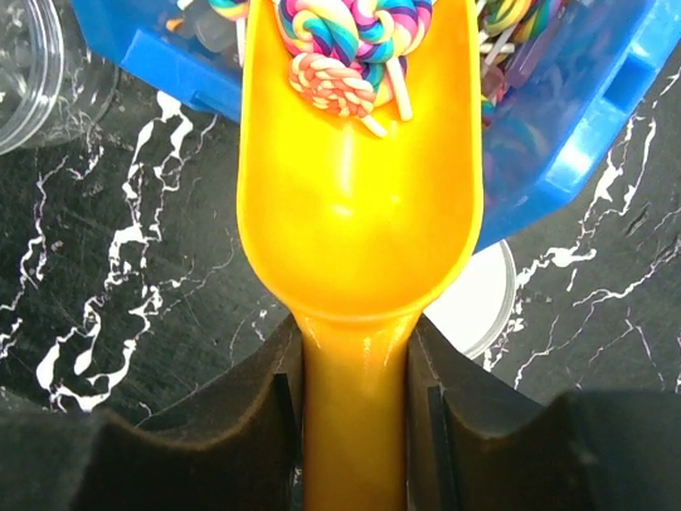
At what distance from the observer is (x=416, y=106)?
0.479ft

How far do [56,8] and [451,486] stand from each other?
0.849 feet

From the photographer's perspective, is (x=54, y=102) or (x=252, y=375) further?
(x=54, y=102)

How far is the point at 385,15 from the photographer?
13.6cm

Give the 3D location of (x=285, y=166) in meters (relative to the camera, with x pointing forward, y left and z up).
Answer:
(0.144, 0.014, 0.023)

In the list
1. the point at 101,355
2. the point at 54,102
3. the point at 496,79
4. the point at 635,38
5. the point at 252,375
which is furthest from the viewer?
the point at 101,355

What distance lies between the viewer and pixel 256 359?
0.11 metres

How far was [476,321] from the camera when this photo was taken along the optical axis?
10.20 inches

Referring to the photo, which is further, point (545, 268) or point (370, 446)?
point (545, 268)

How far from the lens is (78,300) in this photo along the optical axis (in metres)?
0.27

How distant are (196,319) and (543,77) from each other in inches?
7.47

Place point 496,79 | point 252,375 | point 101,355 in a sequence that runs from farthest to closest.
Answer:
point 101,355
point 496,79
point 252,375

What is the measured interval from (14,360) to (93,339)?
0.04 metres

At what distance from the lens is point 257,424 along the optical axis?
75mm

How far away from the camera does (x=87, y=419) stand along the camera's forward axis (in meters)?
0.04

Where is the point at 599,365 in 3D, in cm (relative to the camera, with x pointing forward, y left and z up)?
(26.6, -12.9, -5.5)

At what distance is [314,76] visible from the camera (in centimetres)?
14.0

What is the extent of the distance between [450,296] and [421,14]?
0.15 m

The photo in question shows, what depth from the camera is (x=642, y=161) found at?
0.790 feet

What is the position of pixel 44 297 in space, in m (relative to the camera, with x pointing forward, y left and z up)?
(0.274, 0.145, -0.021)

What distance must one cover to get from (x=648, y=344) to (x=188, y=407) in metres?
0.25

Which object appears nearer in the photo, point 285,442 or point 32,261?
point 285,442

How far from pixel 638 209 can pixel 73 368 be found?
28.7 cm
